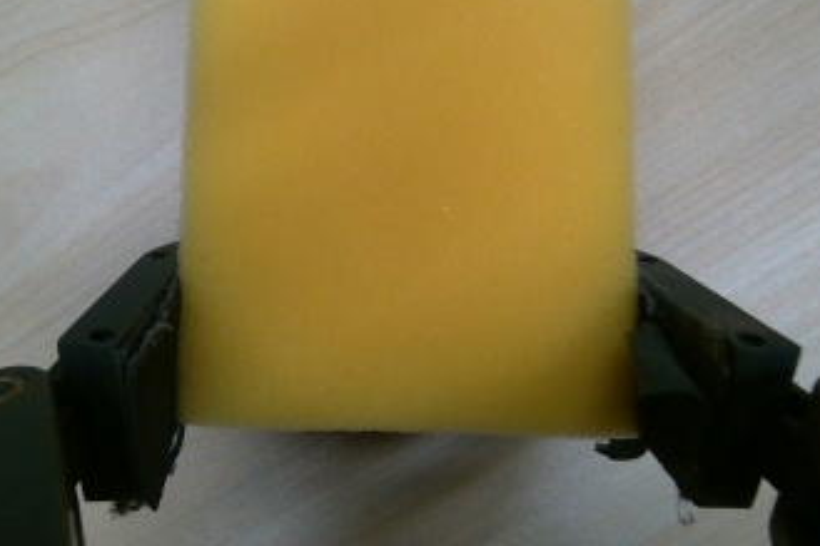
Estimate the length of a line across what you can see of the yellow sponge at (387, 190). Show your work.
Real span ≈ 6.7 cm
Edge pixels: (185, 190), (629, 190)
Span in the image = 629 - 185 = 444 px
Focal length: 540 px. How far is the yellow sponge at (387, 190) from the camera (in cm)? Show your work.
Distance = focal length · real span / span in the image = 540 · 6.7 / 444 = 8.1 cm
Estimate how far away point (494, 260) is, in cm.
7.9
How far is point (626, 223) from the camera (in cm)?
8.1
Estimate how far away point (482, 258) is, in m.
0.079
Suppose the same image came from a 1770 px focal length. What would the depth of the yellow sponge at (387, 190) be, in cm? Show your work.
Distance = focal length · real span / span in the image = 1770 · 6.7 / 444 = 26.7 cm
